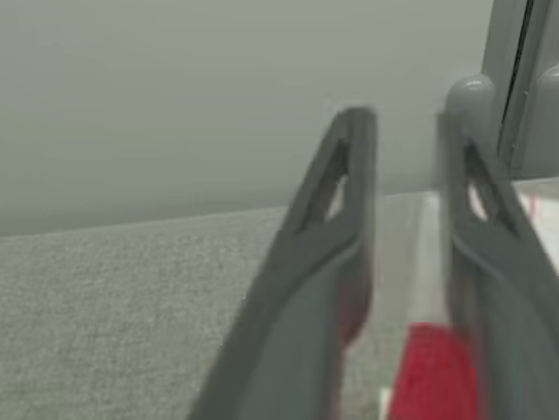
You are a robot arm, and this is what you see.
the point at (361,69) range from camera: 0.51 m
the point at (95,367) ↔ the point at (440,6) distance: 0.36 m
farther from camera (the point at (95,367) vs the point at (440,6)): the point at (440,6)
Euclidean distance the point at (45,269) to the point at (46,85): 0.28 m
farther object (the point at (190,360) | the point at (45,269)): the point at (45,269)
